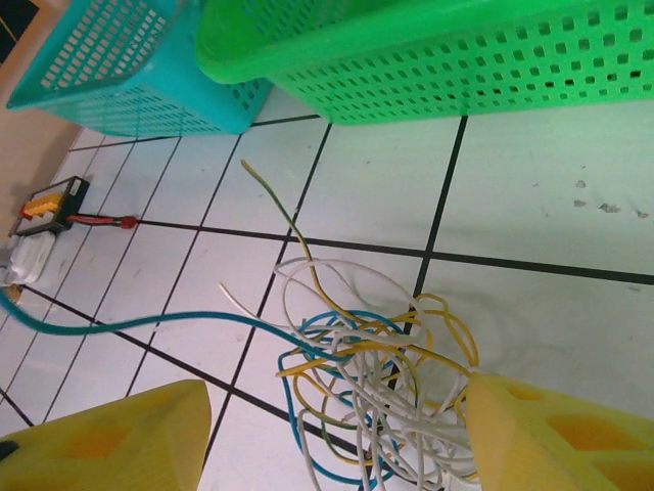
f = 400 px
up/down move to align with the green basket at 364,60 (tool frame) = 7 centimetres up
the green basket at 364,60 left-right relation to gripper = right
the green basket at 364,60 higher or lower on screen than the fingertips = higher
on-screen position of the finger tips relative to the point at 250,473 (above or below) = above
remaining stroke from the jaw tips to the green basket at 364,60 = 14 centimetres
